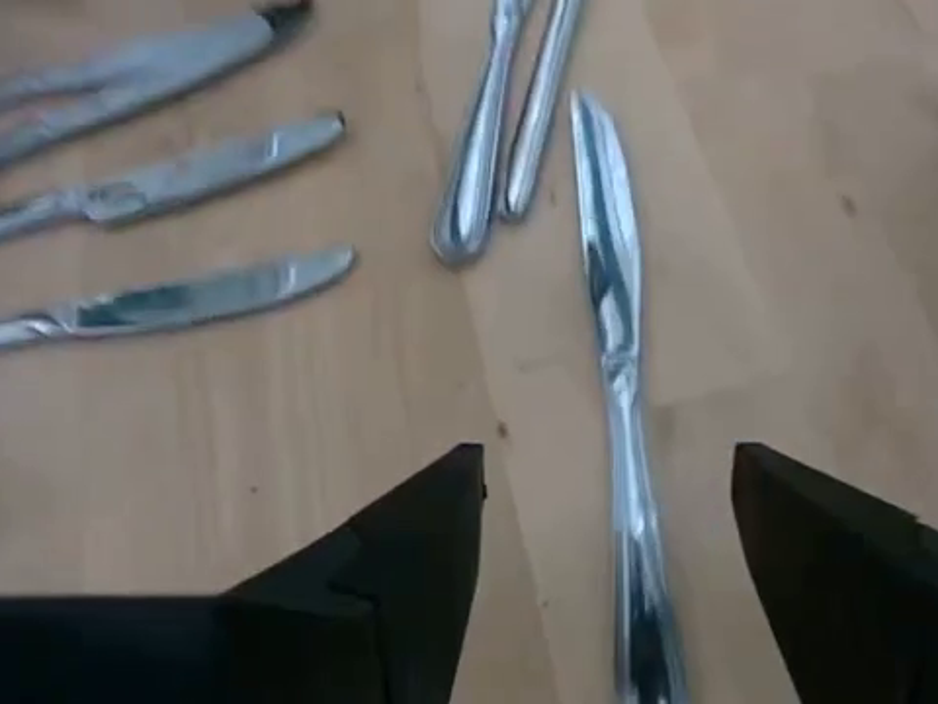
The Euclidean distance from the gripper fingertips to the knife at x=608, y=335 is 99 mm.
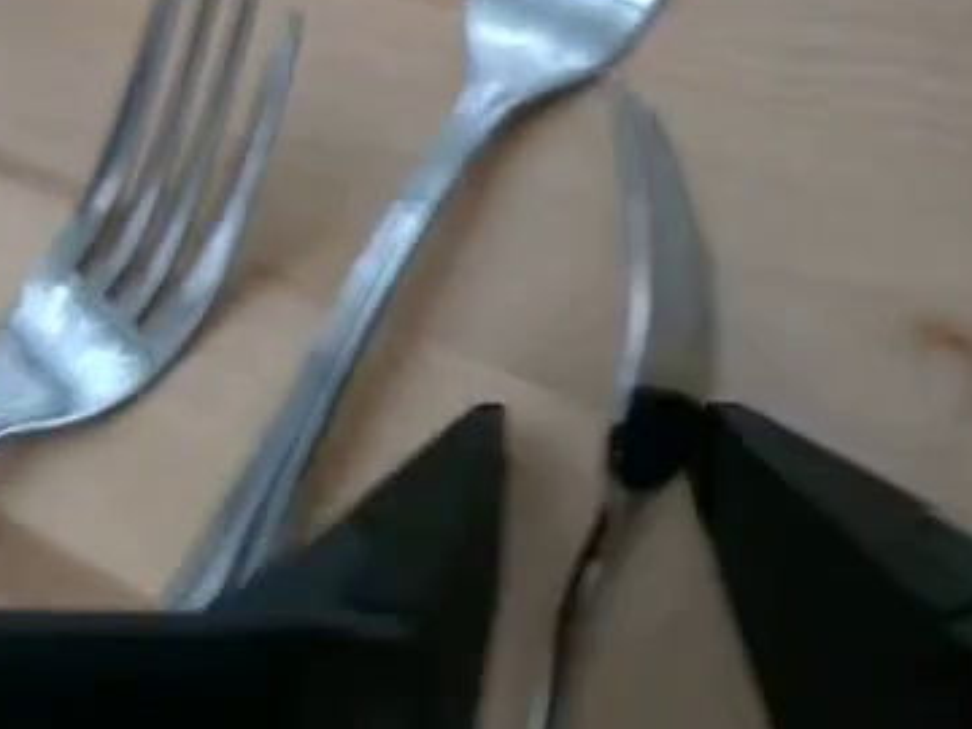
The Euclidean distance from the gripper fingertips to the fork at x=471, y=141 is 39 mm.
